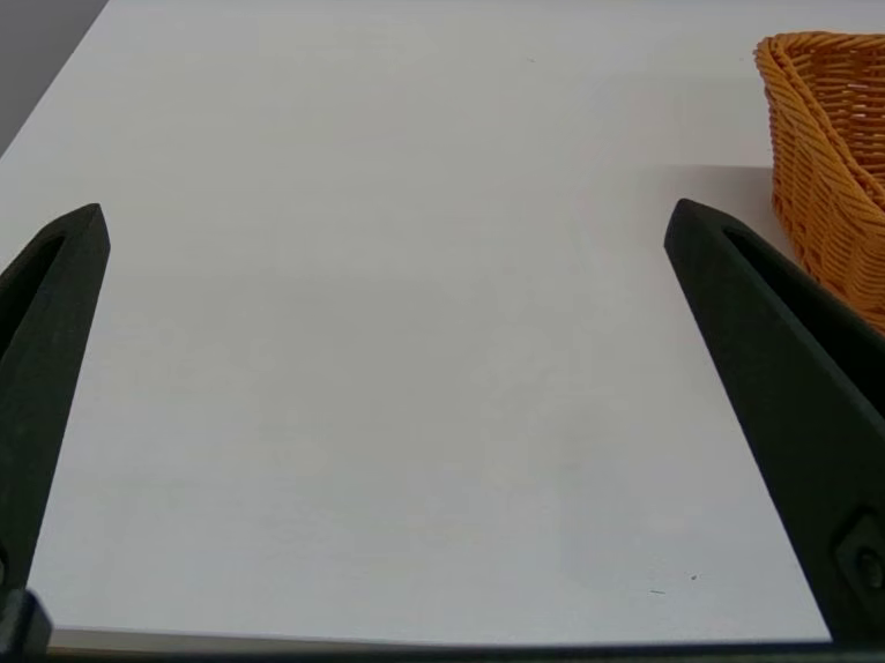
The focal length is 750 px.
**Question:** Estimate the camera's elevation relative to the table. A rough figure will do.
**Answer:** ~28 centimeters

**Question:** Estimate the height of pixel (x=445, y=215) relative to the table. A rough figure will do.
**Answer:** ~0 centimeters

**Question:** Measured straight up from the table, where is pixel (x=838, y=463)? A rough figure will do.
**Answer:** ~21 centimeters

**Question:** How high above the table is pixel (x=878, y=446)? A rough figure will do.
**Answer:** ~22 centimeters

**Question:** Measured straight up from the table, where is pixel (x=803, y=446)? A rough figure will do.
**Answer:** ~21 centimeters

